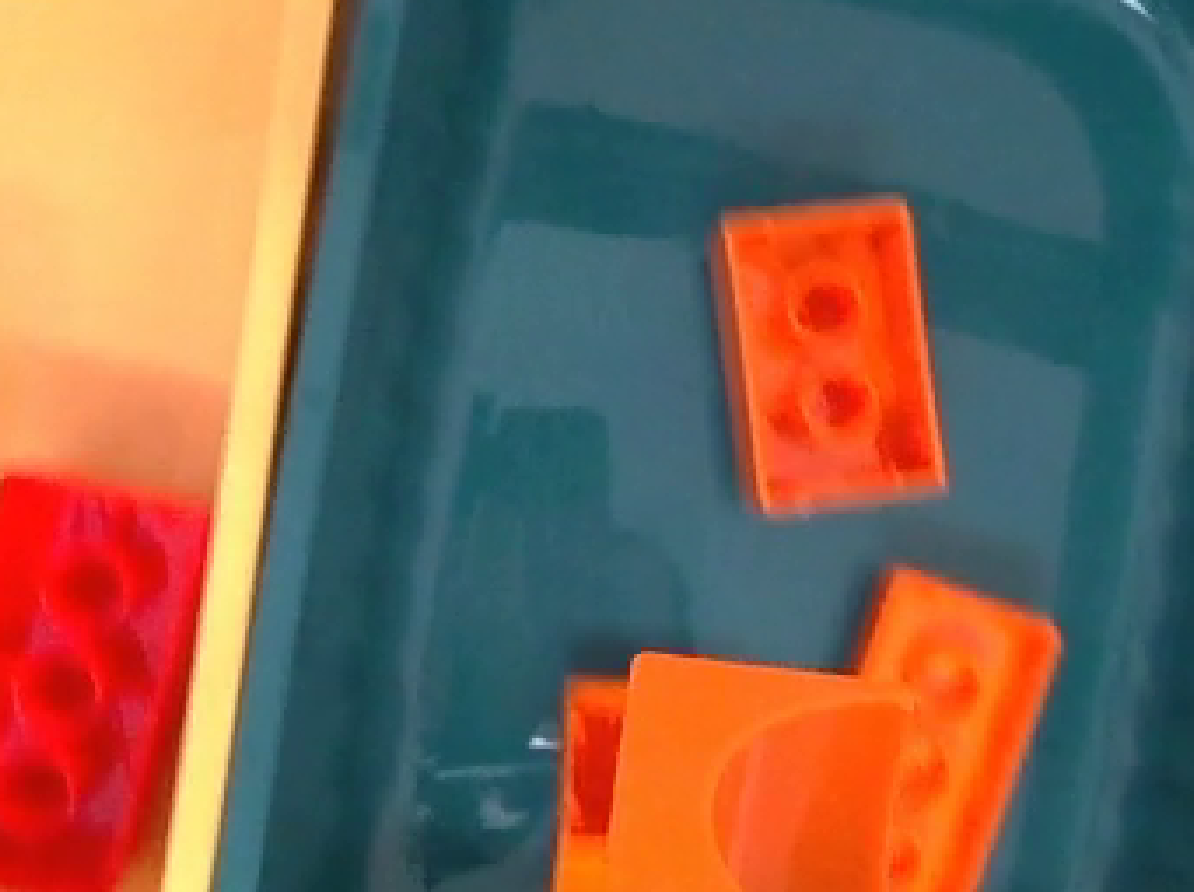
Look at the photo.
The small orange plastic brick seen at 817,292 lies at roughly 0.230 m from the camera.
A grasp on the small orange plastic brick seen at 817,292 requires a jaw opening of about 0.033 m.
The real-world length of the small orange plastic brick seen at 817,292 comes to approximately 0.050 m.
